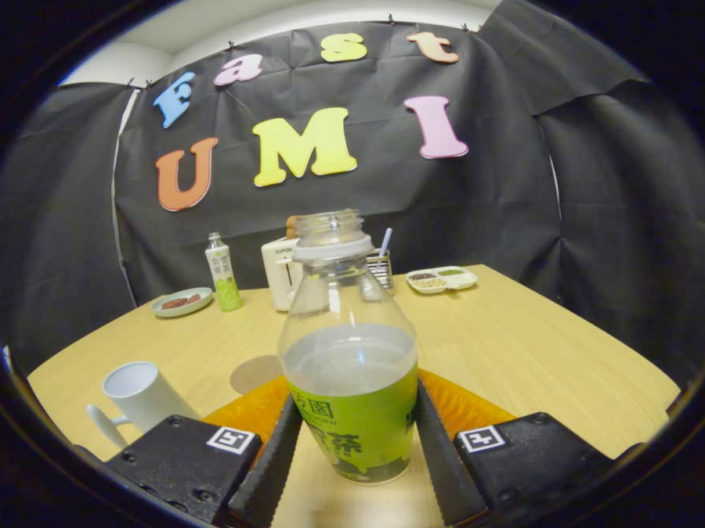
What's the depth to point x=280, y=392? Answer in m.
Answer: Roughly 0.114 meters.
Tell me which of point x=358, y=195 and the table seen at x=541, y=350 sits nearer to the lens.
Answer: The table seen at x=541, y=350.
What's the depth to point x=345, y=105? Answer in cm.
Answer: Roughly 71.9 centimeters.
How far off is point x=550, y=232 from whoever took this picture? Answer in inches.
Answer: Roughly 27.1 inches.
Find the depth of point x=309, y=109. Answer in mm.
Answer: Roughly 725 millimeters.
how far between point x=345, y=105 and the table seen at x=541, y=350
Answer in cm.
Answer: Roughly 94.5 centimeters.
